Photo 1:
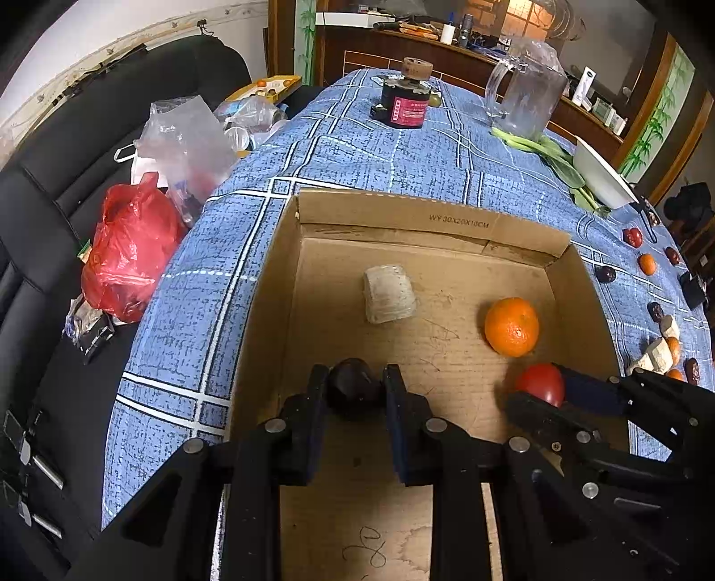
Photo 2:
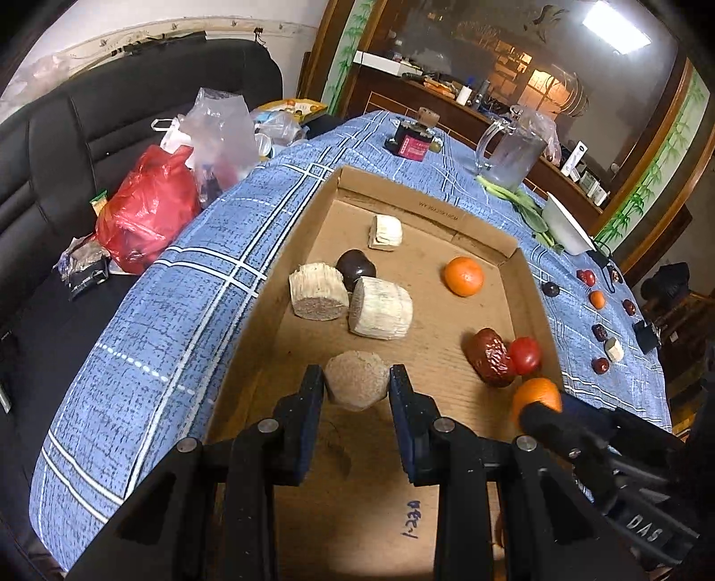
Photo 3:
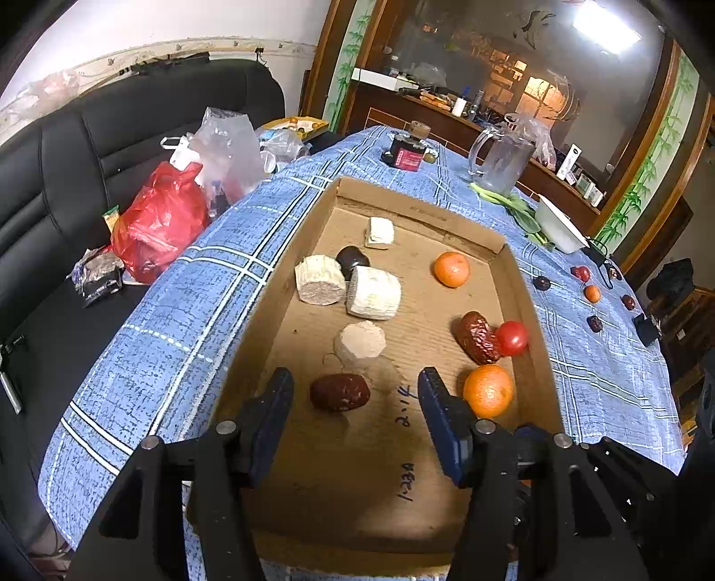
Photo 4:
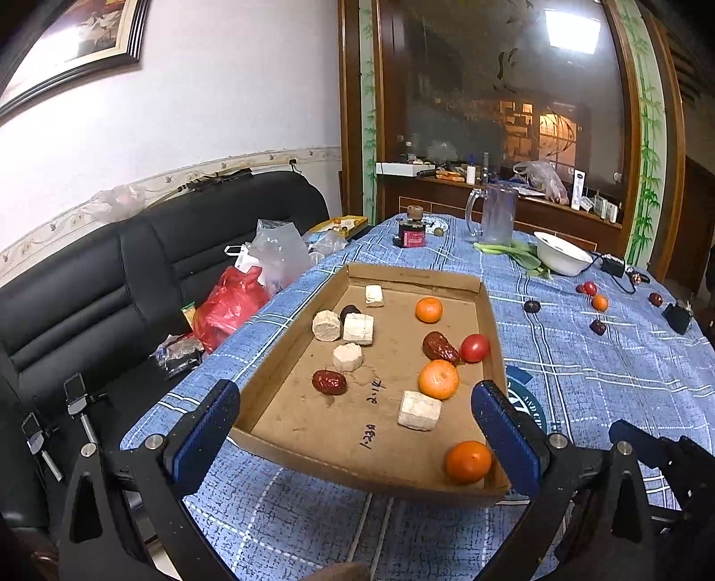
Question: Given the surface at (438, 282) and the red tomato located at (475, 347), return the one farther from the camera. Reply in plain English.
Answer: That would be the surface at (438, 282).

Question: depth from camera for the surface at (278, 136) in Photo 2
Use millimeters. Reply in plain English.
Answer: 753mm from the camera.

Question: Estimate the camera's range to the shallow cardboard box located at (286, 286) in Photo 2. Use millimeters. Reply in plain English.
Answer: Around 158mm.

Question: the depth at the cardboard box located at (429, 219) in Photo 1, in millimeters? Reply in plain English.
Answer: It's about 158mm away.

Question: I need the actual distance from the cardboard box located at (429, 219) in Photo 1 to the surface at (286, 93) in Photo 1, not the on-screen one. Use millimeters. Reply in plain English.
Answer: It's about 949mm.

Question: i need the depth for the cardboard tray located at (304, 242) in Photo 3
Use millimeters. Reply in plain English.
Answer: 202mm or so.

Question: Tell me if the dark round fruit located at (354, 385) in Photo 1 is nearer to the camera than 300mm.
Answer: yep

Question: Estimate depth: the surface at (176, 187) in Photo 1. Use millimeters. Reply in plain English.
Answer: 438mm.

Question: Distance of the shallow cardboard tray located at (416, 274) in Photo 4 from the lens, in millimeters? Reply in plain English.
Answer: Around 388mm.

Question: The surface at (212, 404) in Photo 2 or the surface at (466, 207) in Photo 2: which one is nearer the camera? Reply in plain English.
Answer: The nearer one is the surface at (212, 404) in Photo 2.

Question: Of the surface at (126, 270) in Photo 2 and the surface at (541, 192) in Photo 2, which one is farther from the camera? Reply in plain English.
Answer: The surface at (541, 192) in Photo 2 lies farther out.

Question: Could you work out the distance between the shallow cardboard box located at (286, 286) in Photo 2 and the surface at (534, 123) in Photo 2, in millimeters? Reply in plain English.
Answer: The distance is about 1154mm.

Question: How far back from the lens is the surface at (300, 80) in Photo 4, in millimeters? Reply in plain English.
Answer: Depth: 1230mm.

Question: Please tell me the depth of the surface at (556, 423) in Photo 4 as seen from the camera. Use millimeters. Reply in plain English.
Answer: It's about 190mm away.

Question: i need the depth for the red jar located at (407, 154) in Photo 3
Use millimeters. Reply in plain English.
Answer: About 394mm from the camera.

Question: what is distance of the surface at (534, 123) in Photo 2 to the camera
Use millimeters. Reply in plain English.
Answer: 732mm, roughly.

